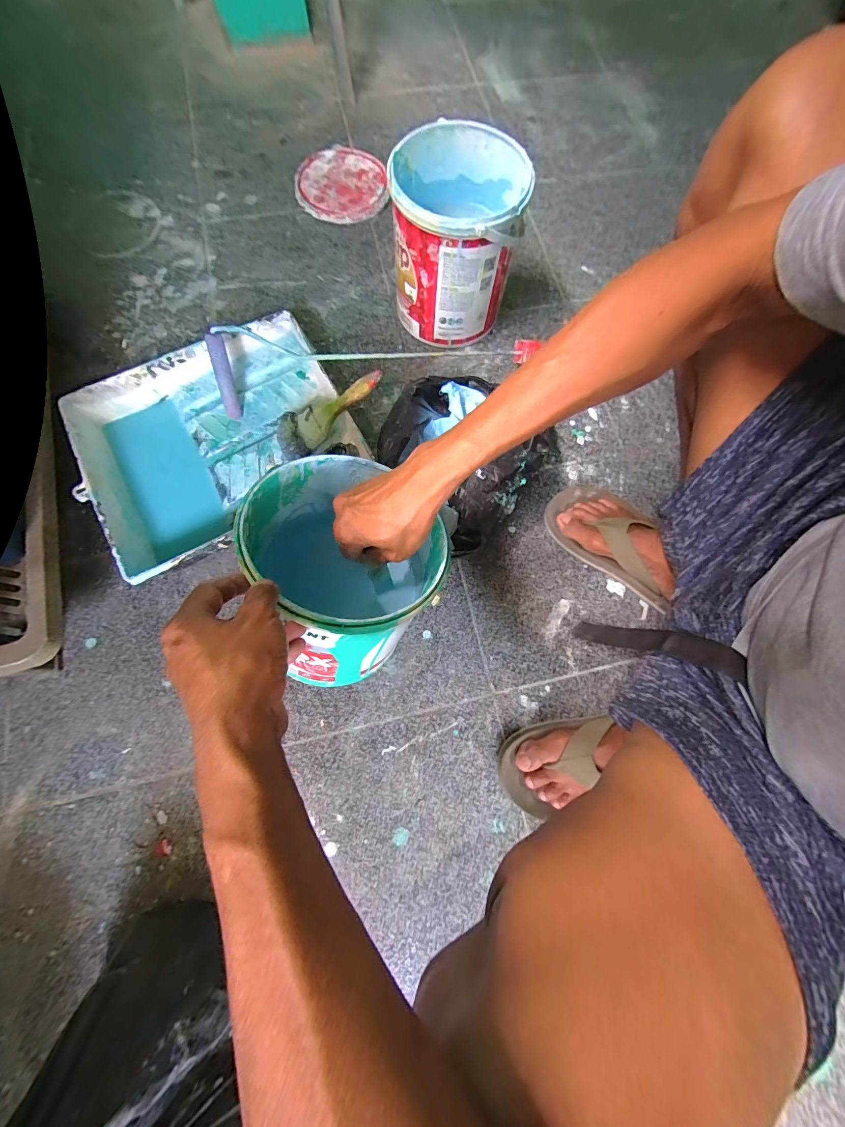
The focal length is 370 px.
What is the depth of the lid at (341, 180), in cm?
70.2
